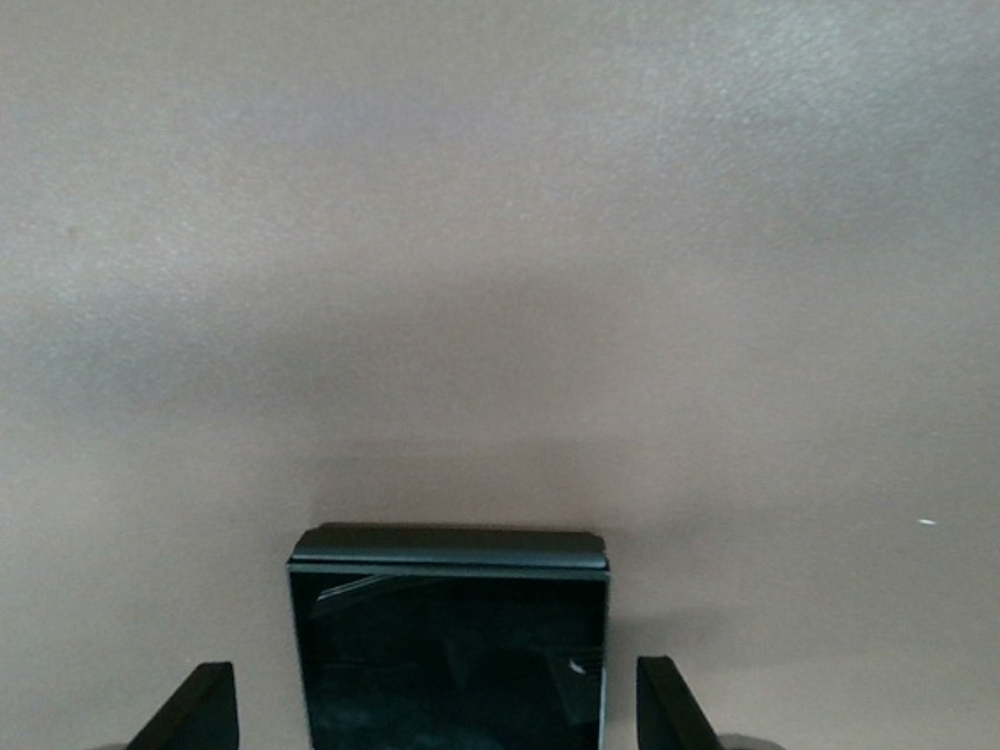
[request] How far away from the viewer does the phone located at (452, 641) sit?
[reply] around 15.0 cm
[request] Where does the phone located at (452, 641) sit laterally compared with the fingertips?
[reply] right by 0.4 cm
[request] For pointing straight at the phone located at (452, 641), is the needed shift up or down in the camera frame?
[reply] up
